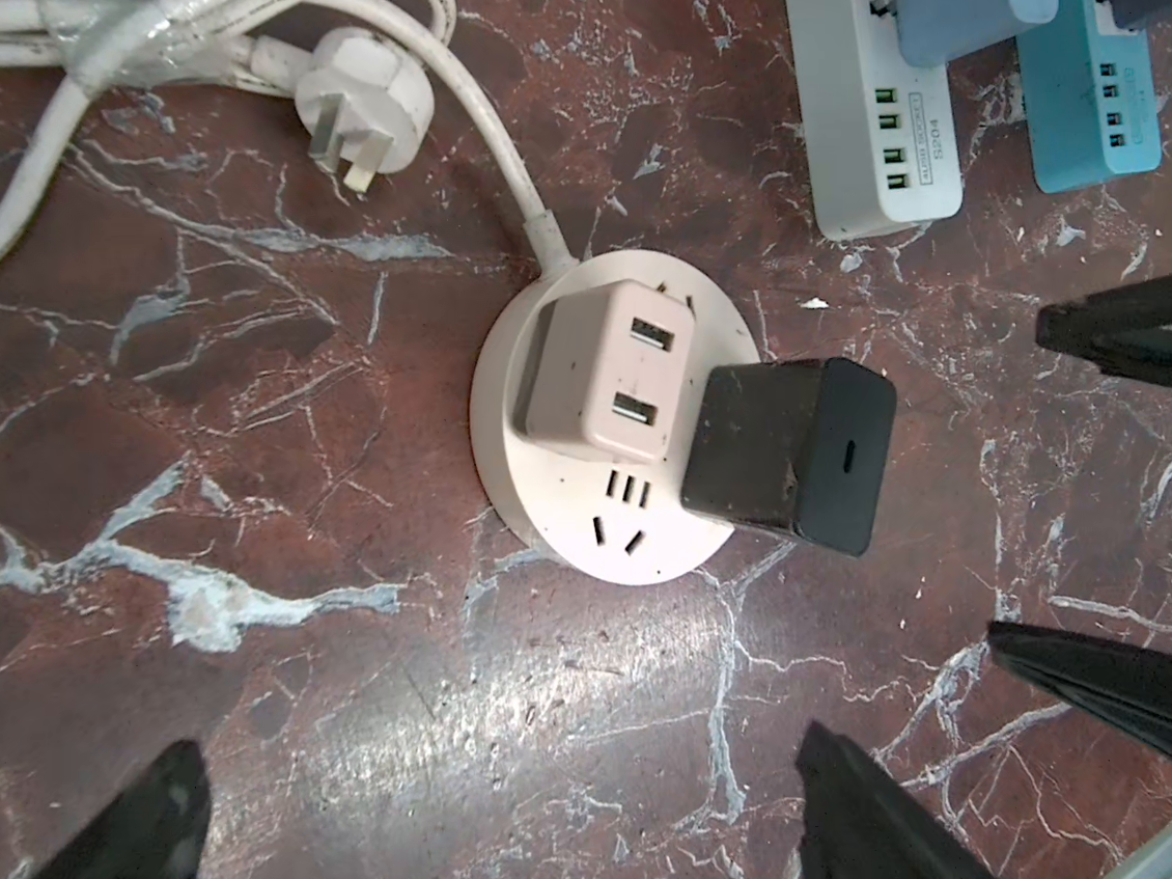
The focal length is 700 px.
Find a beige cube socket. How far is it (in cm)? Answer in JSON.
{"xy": [609, 393], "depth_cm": 16.8}
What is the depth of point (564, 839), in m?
0.238
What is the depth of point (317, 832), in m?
0.207
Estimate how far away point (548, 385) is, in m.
0.191
